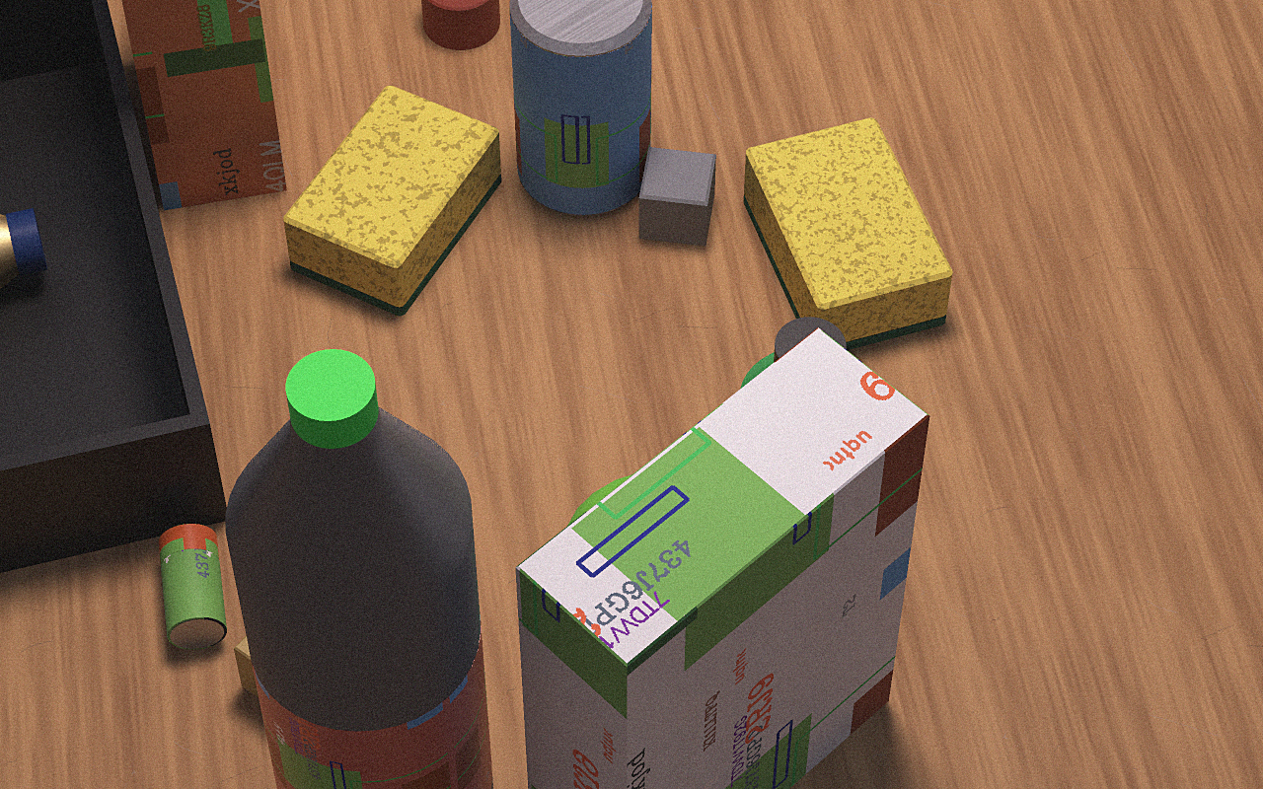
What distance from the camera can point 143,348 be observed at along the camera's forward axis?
4.472 ft

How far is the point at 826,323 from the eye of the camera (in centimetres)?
121.5

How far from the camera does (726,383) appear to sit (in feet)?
4.446

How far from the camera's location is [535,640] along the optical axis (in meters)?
1.071

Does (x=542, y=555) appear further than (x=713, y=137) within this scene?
No

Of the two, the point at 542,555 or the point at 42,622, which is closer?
the point at 542,555

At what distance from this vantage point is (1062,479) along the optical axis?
132.3 cm

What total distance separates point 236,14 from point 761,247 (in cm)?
27.7

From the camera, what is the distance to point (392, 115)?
1.401m

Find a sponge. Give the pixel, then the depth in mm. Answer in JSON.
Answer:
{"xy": [847, 233], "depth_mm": 1357}

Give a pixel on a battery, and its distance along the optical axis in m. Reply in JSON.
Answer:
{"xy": [191, 587], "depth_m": 1.257}

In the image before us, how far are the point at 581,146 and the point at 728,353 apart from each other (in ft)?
0.395

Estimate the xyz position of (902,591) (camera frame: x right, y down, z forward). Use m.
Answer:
(0.111, 0.080, 1.179)

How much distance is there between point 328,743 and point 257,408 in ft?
0.989

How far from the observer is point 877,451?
1072 mm

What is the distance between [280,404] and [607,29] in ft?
0.759

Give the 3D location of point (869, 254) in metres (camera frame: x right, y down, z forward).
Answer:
(0.111, -0.065, 1.350)

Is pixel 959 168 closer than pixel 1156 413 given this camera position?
No

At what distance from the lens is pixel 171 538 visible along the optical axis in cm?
127.4
